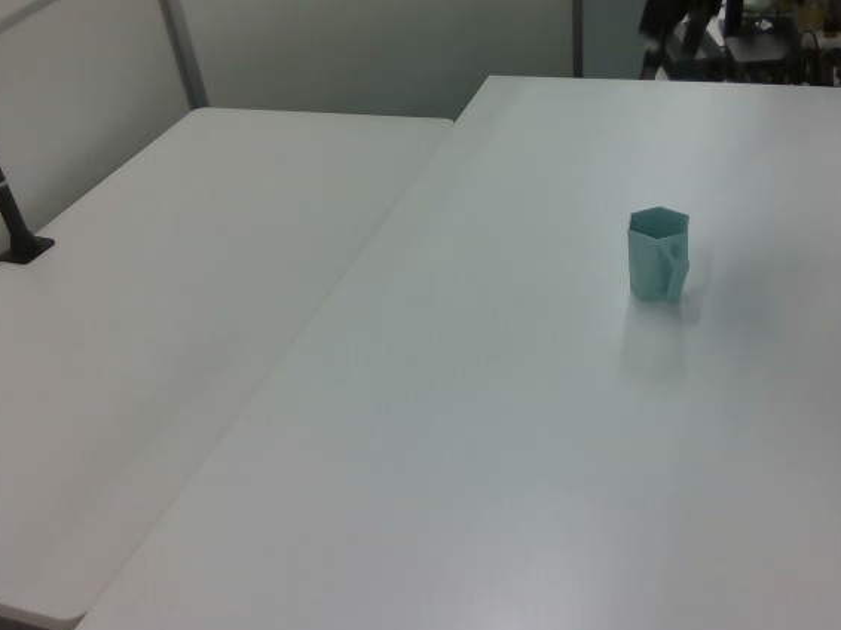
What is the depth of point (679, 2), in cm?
107.6
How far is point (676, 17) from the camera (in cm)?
108.0
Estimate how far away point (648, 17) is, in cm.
107.4
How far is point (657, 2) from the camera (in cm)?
105.7
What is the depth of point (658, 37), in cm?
107.6
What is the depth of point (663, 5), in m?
1.052
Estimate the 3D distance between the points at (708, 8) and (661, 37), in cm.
8.9
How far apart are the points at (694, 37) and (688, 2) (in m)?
0.092
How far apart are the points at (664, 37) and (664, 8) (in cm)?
4.2
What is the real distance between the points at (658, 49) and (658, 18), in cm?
4.8
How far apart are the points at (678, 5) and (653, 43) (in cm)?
5.1
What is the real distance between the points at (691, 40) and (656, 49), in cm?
10.0
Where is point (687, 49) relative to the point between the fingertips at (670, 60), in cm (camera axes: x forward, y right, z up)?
2.5, 2.8, 2.1
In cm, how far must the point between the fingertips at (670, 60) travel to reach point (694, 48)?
4.4
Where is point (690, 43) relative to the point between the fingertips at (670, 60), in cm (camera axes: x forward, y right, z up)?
1.9, 3.0, 2.7
